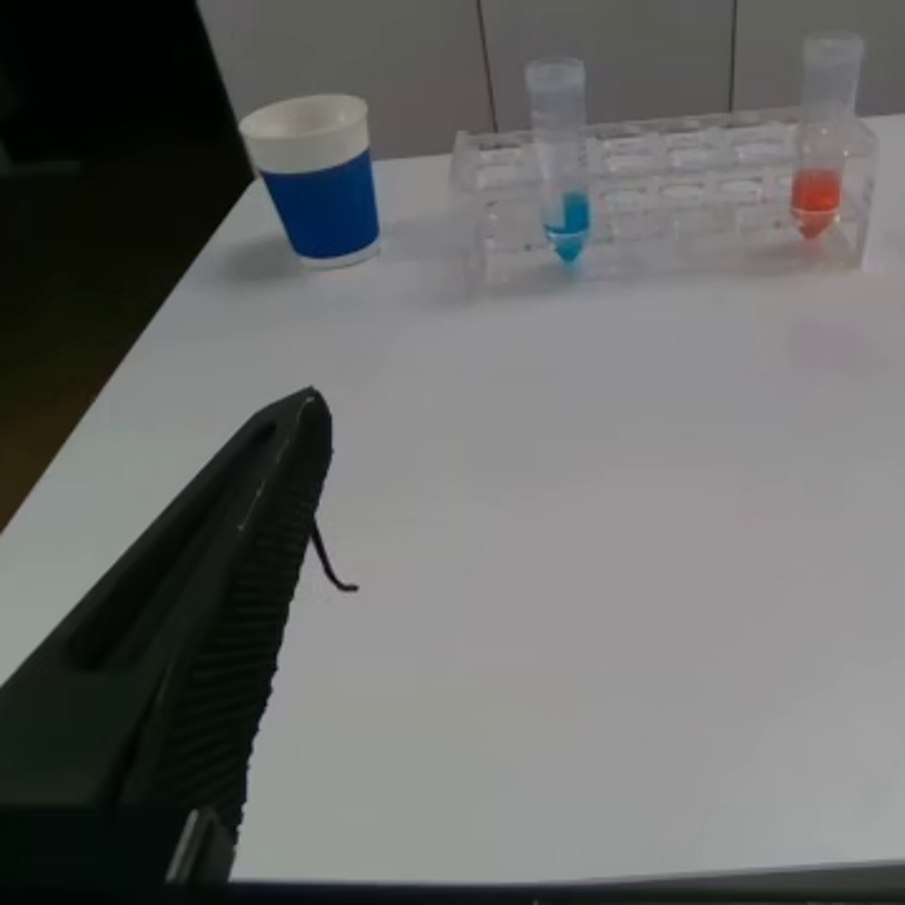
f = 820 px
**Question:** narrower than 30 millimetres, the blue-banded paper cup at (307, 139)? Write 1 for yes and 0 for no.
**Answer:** 0

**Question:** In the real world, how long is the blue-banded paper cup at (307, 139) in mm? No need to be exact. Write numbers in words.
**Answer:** one hundred seven millimetres

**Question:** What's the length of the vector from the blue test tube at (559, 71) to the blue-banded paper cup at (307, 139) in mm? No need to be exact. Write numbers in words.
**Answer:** one hundred fifty-five millimetres

